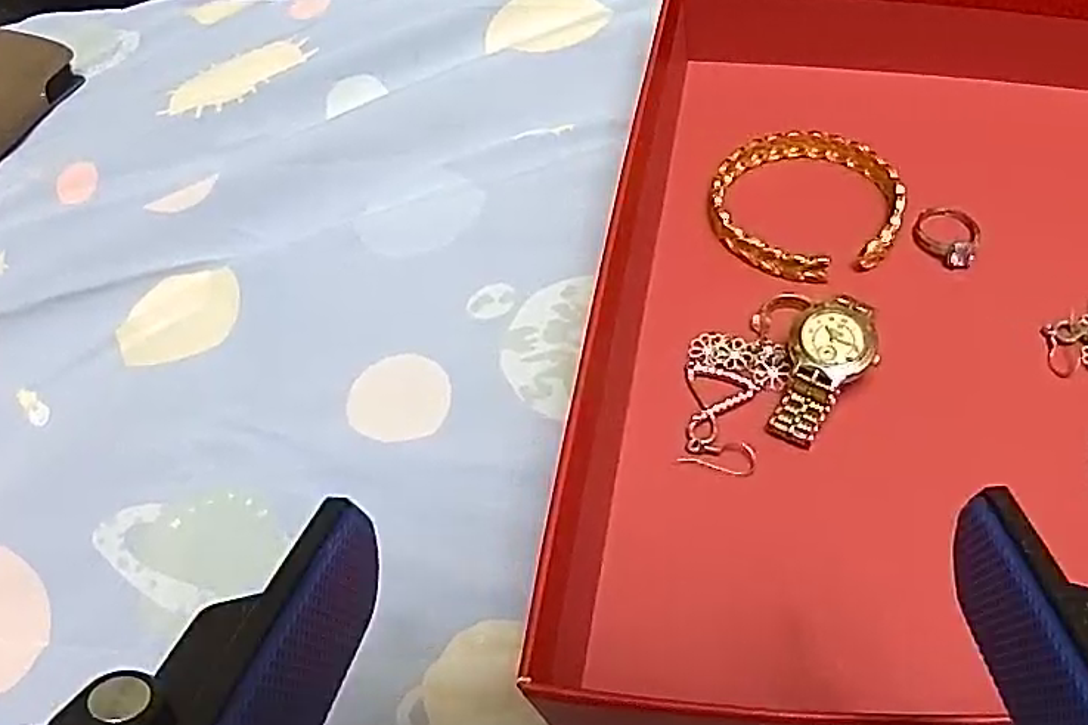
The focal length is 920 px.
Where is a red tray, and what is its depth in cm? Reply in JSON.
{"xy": [766, 619], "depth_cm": 19.6}
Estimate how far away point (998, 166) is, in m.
0.290
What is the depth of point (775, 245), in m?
0.270
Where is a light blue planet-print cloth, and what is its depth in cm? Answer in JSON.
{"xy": [291, 259], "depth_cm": 27.6}
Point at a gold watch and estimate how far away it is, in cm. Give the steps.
Position in the image: (831, 344)
Edge pixels: (787, 440), (856, 301)
Span in the image = √((856 − 787)² + (440 − 301)²) = 155 px
Actual span ≈ 4.0 cm
Distance from the camera = focal length × actual span ÷ span in the image = 920 × 4.0 ÷ 155 = 23.7 cm
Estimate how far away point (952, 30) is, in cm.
30.9
